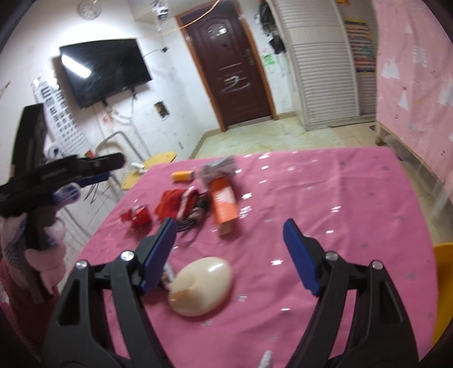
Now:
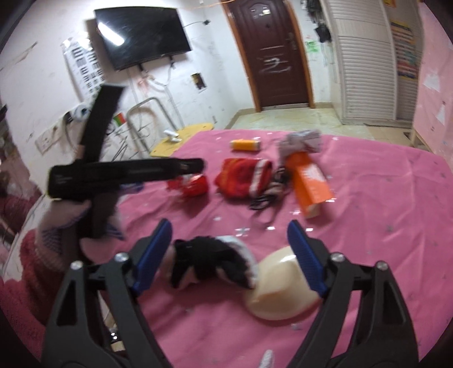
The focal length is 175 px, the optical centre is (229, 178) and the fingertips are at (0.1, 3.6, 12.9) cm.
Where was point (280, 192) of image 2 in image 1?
[199, 215]
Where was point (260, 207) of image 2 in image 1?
[186, 229]
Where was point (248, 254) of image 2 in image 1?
[165, 266]
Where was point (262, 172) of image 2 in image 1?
[187, 200]
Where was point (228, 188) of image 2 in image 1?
[162, 216]
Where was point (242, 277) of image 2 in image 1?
[160, 281]
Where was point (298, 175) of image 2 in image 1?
[213, 199]
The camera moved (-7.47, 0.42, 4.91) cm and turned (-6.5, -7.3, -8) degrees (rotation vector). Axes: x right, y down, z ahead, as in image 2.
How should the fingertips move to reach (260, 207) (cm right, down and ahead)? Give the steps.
In image 1: (186, 229)
Lens distortion: too large to triangulate
Depth by eye ≈ 19.9 cm
Right of the camera ≈ 3.7 cm
Down from the camera ≈ 3.3 cm
From the fingertips = (right, down, depth) - fingertips = (3.7, 3.3, 19.9) - (0.1, 3.6, 12.9) = (3.6, -0.3, 7.0) cm
Between the fingers? no
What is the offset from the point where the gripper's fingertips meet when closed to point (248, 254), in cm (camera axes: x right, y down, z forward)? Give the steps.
In image 1: (165, 266)
Lens distortion: too large to triangulate
Depth by eye ≈ 13.4 cm
Right of the camera ≈ 1.6 cm
Down from the camera ≈ 6.3 cm
From the fingertips = (right, down, depth) - fingertips = (1.6, 6.3, 13.4) - (0.1, 3.6, 12.9) = (1.5, 2.7, 0.5) cm
Between the fingers? no
